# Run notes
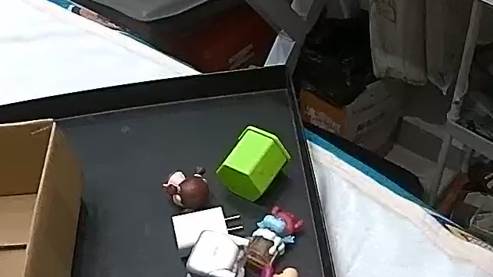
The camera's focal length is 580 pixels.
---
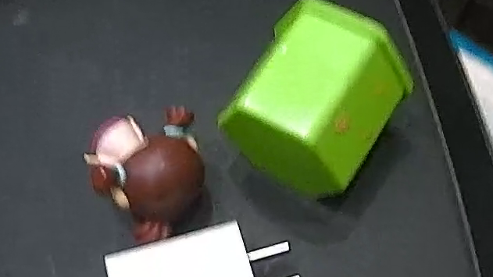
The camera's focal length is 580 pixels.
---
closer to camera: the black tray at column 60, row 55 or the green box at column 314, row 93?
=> The green box.
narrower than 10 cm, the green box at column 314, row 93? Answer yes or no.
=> Yes.
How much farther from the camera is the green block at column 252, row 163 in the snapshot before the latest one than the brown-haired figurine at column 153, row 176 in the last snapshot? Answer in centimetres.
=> 31.2 cm.
